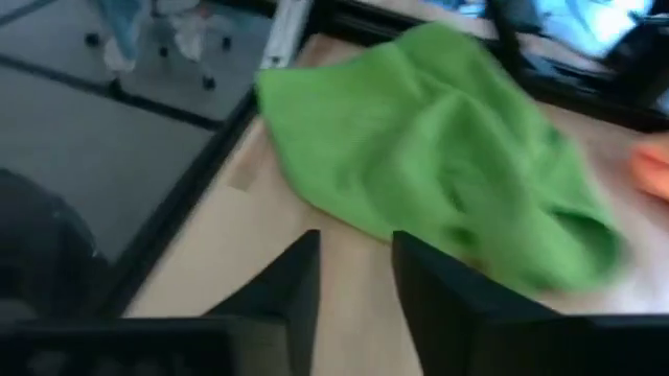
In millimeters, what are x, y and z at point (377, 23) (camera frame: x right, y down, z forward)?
(51, -192, 392)

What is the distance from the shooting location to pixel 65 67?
4.706 feet

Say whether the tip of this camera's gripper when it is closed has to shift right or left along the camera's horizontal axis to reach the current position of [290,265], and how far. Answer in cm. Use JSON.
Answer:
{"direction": "left", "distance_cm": 2.0}

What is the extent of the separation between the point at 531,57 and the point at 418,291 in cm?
39.1

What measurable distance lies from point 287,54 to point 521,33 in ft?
0.798

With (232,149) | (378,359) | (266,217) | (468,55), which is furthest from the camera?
(468,55)

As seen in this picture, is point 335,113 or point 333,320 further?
point 335,113

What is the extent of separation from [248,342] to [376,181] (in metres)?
0.206

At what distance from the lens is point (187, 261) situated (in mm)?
190

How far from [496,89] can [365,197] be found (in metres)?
0.178

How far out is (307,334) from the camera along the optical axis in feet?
0.249

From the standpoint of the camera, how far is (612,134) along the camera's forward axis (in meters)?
0.362

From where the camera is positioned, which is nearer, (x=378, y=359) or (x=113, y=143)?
(x=378, y=359)

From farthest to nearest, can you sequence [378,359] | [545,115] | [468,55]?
[545,115] → [468,55] → [378,359]

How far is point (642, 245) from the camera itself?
26.1cm

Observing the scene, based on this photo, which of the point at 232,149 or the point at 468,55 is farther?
the point at 468,55

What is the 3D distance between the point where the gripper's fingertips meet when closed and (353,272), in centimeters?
10.0

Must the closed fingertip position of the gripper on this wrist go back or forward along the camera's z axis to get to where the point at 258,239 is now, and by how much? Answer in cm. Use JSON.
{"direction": "forward", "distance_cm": 9.7}

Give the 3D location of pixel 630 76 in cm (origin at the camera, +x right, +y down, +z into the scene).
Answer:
(32.3, -12.2, 36.6)

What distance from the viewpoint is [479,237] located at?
0.221m

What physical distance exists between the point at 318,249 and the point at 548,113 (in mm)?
376

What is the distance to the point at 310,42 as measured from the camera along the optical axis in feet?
1.232

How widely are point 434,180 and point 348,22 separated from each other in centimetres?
24.0

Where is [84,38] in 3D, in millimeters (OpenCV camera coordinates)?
(-1178, -715, 1590)

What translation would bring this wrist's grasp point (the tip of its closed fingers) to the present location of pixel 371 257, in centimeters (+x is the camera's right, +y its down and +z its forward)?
(1.3, 2.4, 10.3)

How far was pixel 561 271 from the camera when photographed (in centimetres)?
21.5

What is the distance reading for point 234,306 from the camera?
0.196 feet
